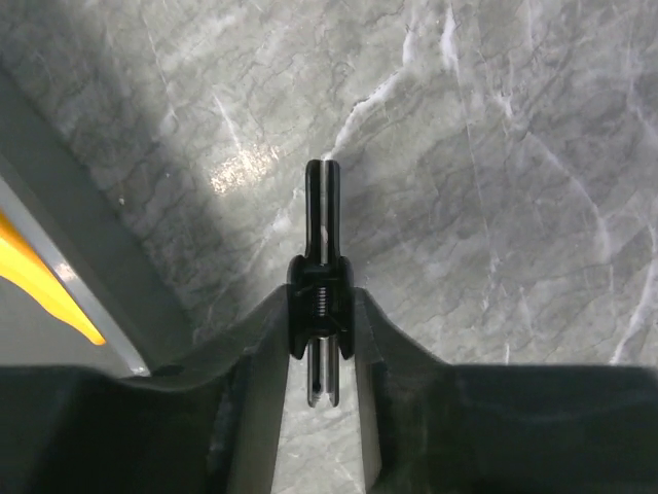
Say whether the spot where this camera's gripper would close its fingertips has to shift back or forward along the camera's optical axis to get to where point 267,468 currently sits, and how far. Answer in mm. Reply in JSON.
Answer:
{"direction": "back", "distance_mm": 52}

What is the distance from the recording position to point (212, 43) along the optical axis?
0.166 meters

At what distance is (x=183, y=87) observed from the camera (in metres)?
0.172

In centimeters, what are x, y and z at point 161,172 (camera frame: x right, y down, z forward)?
(-8.0, -3.3, 18.3)

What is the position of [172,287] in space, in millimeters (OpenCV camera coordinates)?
(-81, 21, 199)

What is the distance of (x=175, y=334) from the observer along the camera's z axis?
0.591 ft

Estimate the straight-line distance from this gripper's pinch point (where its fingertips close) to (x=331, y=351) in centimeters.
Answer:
2.2

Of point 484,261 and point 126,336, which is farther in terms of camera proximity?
point 484,261

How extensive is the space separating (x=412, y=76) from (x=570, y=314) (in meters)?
0.125

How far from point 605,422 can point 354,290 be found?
107 mm

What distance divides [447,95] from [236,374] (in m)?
0.137

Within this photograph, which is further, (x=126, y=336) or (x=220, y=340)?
(x=126, y=336)

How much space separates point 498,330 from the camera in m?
0.186

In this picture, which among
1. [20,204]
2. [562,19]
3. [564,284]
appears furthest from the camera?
[564,284]

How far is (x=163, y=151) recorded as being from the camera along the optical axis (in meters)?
0.181

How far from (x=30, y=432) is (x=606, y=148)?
192mm

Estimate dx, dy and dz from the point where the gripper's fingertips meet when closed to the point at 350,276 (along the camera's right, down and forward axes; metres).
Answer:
(0.010, -0.007, 0.000)

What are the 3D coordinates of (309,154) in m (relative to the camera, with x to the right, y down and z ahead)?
(-0.011, -0.039, 0.174)

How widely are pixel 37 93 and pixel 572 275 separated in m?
0.251

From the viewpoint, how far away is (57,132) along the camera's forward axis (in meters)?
0.183

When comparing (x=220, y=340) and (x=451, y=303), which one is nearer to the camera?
(x=220, y=340)

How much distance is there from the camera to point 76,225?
150mm

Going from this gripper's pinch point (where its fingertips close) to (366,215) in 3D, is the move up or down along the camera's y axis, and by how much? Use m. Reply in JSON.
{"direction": "up", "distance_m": 0.031}

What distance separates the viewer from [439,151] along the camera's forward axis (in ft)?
0.549

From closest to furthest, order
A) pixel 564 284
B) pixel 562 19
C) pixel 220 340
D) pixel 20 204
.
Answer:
1. pixel 220 340
2. pixel 20 204
3. pixel 562 19
4. pixel 564 284

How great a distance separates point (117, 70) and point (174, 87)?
0.026m

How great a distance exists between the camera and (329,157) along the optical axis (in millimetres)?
173
